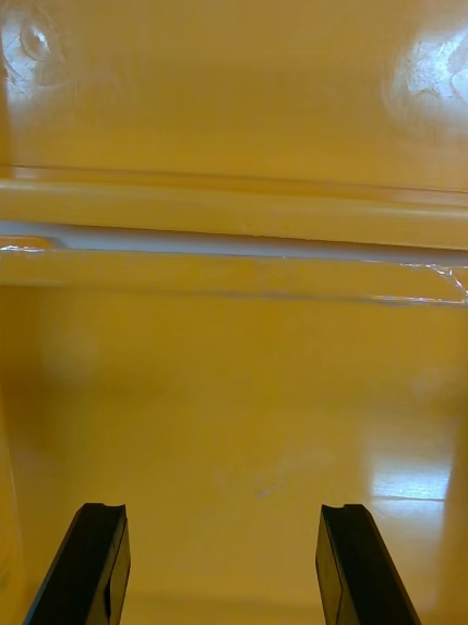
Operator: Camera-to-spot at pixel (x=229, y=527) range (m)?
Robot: 0.272
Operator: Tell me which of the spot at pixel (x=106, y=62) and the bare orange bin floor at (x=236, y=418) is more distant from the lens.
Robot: bare orange bin floor at (x=236, y=418)
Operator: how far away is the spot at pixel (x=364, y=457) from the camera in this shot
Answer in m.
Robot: 0.254
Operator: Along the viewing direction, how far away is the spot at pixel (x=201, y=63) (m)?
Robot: 0.194
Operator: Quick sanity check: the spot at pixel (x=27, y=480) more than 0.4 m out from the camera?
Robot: no
